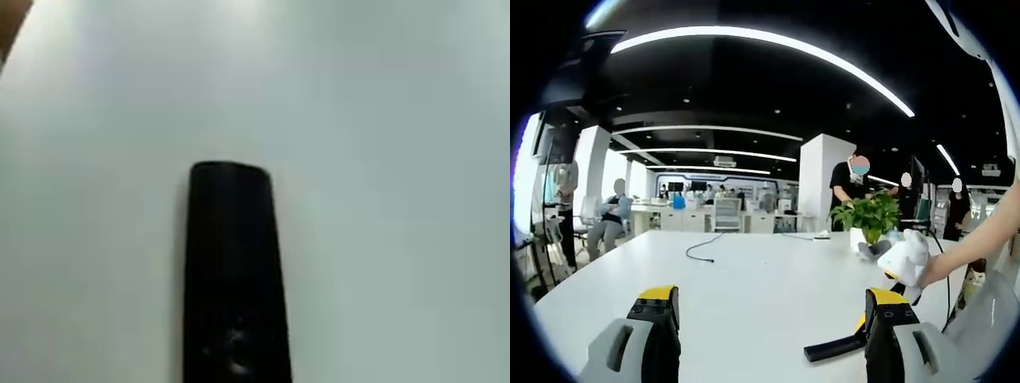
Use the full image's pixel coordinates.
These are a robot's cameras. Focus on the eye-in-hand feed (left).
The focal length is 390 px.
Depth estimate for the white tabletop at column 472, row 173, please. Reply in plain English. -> 20.0 cm.
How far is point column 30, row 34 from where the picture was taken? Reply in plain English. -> The camera is 28.6 cm from point column 30, row 34.
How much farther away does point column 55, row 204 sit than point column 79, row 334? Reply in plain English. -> Depth difference is 3.8 cm.
